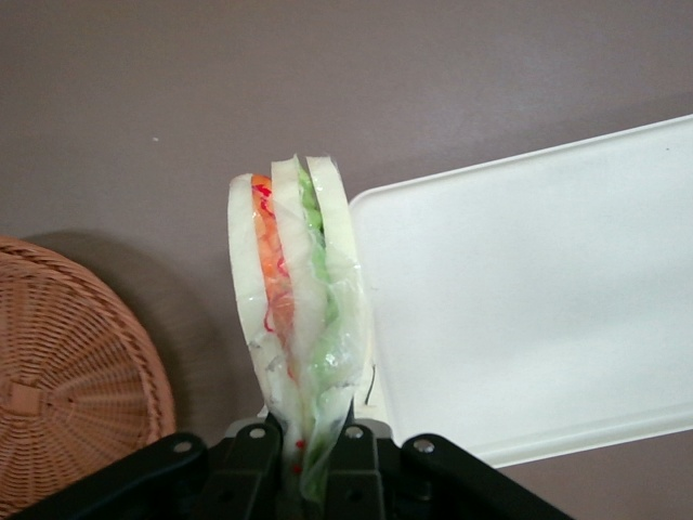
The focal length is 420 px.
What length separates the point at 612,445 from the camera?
38.0 centimetres

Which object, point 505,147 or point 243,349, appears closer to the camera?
point 505,147

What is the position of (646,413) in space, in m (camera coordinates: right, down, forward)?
(0.266, 0.132, 0.374)

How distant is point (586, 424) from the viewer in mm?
376

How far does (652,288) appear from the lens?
1.184 ft

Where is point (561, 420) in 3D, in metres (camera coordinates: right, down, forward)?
(0.191, 0.140, 0.376)

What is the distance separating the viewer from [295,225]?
14.6 cm

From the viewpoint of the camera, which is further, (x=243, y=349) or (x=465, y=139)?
(x=243, y=349)

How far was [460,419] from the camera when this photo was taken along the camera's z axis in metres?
0.377

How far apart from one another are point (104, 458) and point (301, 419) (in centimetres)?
34.9

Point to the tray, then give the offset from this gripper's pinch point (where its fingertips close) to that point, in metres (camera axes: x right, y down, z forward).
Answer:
(541,293), offset (0.179, -0.029, 0.200)

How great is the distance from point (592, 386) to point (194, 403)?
359 mm

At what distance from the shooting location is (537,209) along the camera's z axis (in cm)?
35.5

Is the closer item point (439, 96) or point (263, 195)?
point (263, 195)

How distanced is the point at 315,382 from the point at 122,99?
343 millimetres

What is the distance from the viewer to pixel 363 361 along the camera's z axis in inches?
5.18

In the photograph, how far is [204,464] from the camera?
4.24 inches

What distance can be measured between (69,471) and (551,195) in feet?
1.606
